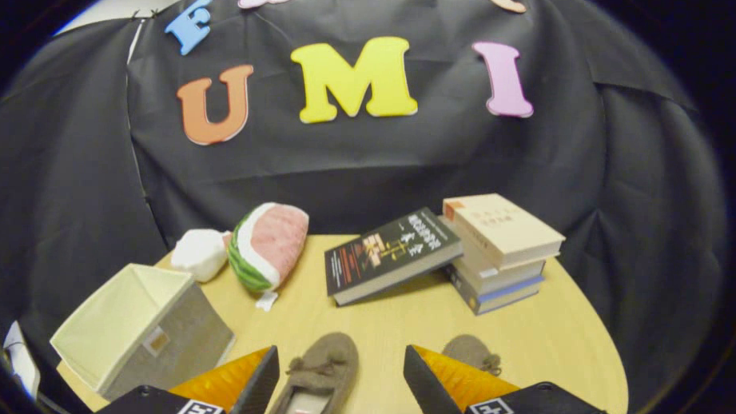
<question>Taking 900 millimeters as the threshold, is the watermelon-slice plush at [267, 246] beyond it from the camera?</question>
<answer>Nope</answer>
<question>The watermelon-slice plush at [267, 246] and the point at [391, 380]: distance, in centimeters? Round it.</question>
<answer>About 36 centimeters</answer>
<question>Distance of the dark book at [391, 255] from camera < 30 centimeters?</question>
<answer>Nope</answer>
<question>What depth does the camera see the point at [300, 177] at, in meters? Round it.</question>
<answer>About 0.77 meters</answer>
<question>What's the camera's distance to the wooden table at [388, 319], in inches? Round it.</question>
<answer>About 16 inches</answer>
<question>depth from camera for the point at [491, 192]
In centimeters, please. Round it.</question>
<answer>About 74 centimeters</answer>
